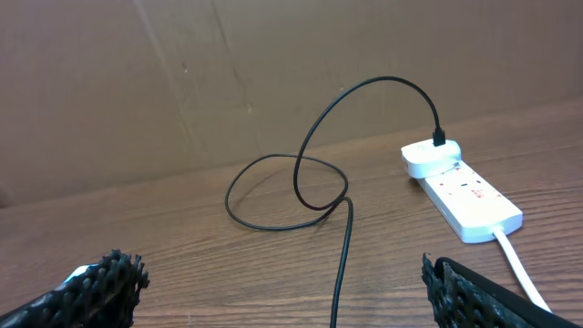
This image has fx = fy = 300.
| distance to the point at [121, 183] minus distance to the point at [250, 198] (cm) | 23 |
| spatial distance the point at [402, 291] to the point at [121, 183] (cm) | 71 |
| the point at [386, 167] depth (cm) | 48 |
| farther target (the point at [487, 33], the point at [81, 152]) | point at [81, 152] |
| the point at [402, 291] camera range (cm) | 28 |
